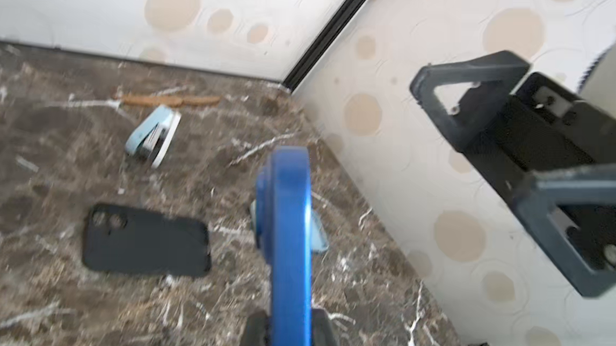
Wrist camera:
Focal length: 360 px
Assuming the camera doesn't move, which way should the black phone case at x=137, y=241 be pushed sideways so it sits in the horizontal centre of the image?
Right
Is the black phone case at x=137, y=241 more than 0.1 m in width? Write 1 for yes and 0 for no.
0
